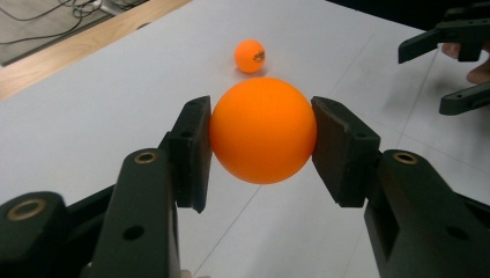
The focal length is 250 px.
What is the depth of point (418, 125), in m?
0.287
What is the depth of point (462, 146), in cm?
27.1
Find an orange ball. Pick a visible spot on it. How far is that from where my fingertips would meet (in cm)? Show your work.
Where the fingertips would meet: at (255, 128), depth ≈ 10.8 cm
Orange ball: at (249, 50), depth ≈ 30.3 cm
Forward = object depth − fingertip depth = 30.3 − 10.8 = 19.5 cm
Right of the fingertips ≈ 0.0 cm
Down from the fingertips ≈ -10.2 cm
Distance = √(forward² + right² + down²) = √(19.5² + 0.0² + (-10.2)²) = 22.0 cm
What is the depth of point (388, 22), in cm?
43.1
